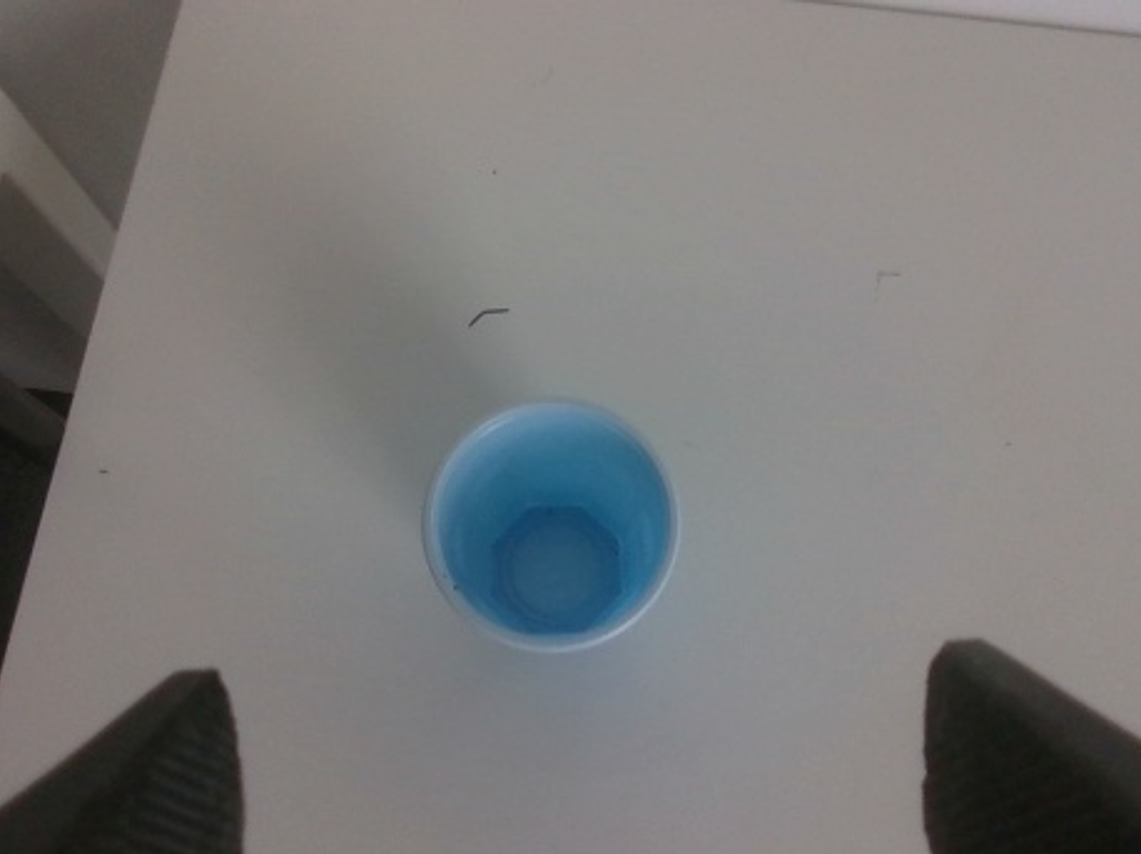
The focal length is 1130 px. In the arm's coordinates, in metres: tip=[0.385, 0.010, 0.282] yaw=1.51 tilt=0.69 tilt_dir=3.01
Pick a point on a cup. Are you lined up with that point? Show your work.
Cup: pixel (551, 514)
Where the gripper would land if lowered vertically: (539, 804)
Error right in the image: about 0.006 m
Error up in the image: about 0.096 m
Image right, in the arm's axes = (cos(yaw), sin(yaw)) = (cos(1.51), sin(1.51)) = (0.061, 0.998)
Image up, in the arm's axes = (-sin(yaw), cos(yaw)) = (-0.998, 0.061)
Move = error right * image right + error up * image up = 0.006 * (0.061, 0.998) + 0.096 * (-0.998, 0.061) = (-0.095, 0.012) m
Goal = tip + move = (0.385, 0.010) + (-0.095, 0.012) = (0.290, 0.022) m
Distance to move = sqrt((-0.095)^2 + 0.012^2) = 0.096 m
Lined up (within 0.02 m)? 0.096 >= 0.02, so no
